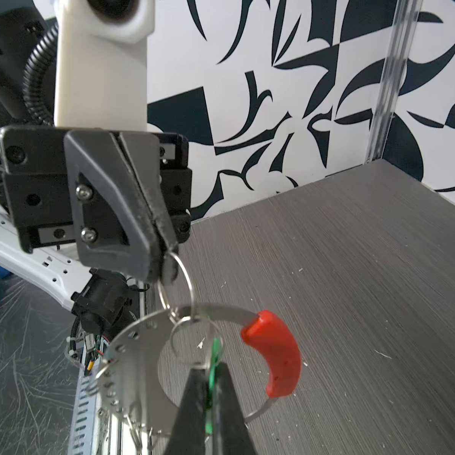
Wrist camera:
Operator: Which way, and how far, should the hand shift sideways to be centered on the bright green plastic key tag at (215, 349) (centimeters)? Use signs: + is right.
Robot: +0.4
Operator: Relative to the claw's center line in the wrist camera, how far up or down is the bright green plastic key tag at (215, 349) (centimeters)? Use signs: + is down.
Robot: -0.9
